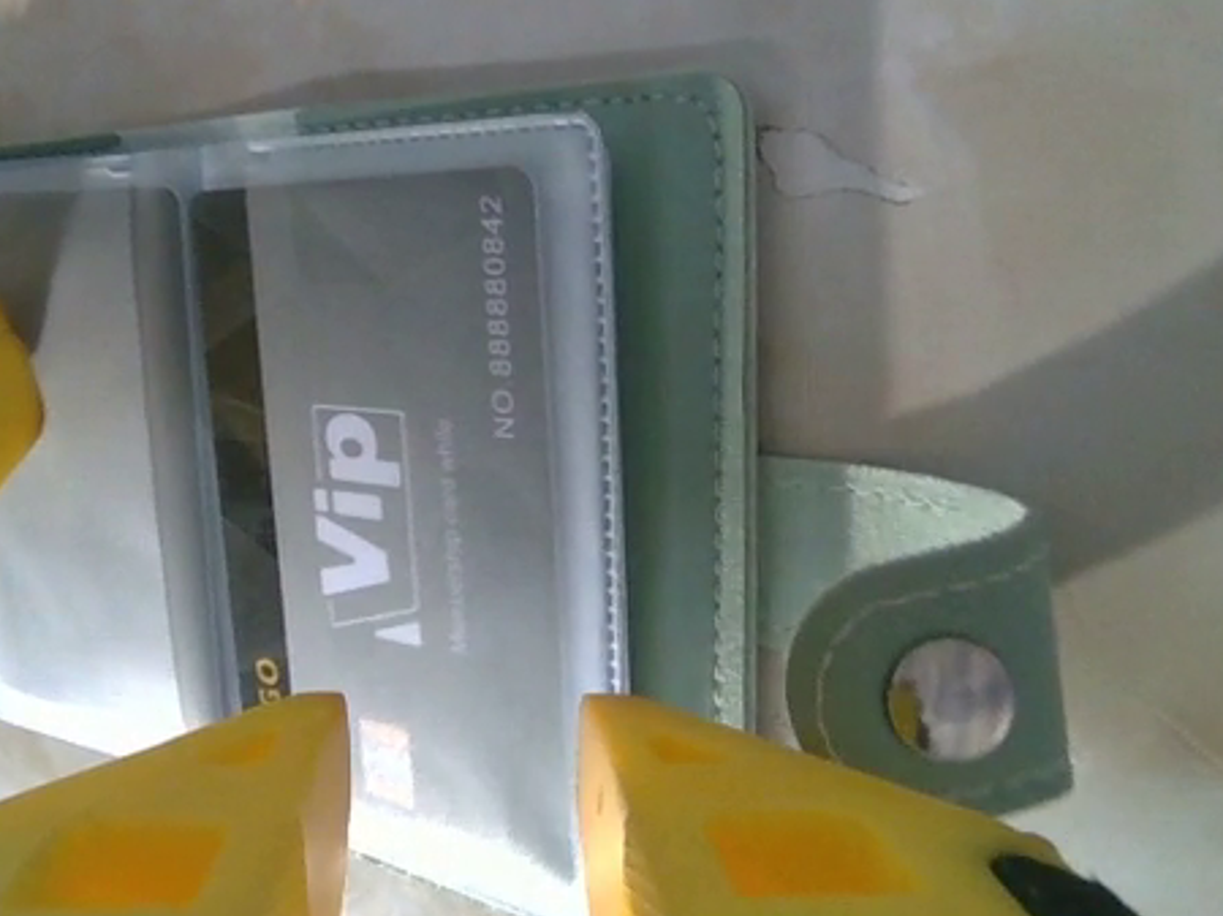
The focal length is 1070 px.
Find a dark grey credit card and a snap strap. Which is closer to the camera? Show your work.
Dark grey credit card: at (406, 466), depth ≈ 13.0 cm
Snap strap: at (919, 686), depth ≈ 10.3 cm
Depths: 10.3 < 13.0
Answer: snap strap
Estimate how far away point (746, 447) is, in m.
0.11
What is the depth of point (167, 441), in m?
0.15
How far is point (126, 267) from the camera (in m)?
0.15
